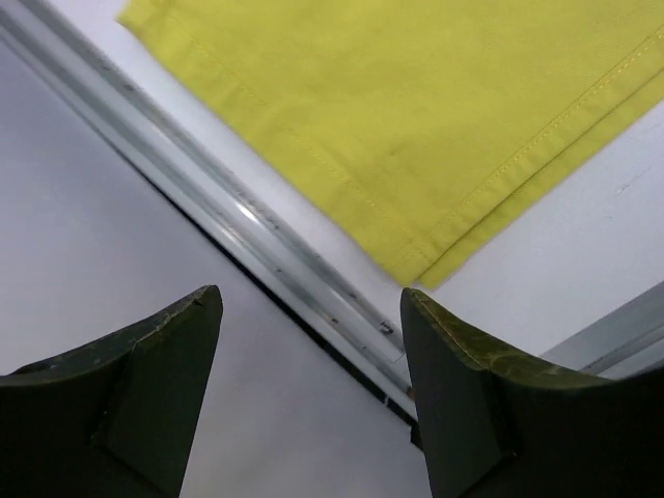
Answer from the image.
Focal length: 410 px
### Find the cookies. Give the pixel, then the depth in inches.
Not in the image

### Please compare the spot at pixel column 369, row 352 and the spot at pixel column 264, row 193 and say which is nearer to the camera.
The spot at pixel column 264, row 193

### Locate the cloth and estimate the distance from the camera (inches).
column 415, row 104, 7 inches

